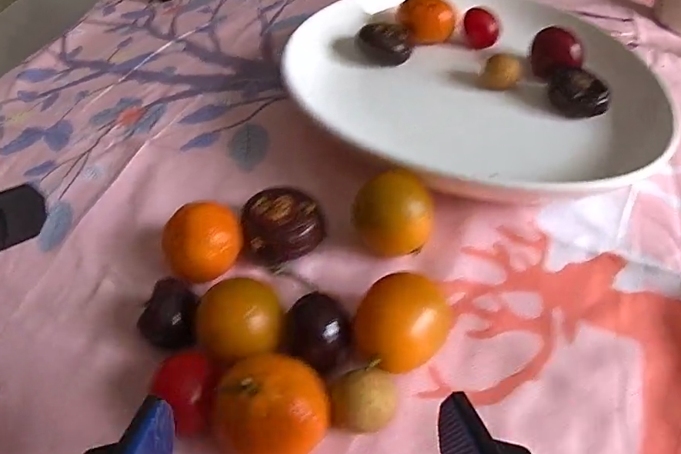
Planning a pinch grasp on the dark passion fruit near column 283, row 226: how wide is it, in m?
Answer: 0.039 m
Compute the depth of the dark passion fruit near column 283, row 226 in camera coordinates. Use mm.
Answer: 214 mm
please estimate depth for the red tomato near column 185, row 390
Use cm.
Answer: 16.6 cm
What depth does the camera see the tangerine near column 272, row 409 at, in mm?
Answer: 148 mm
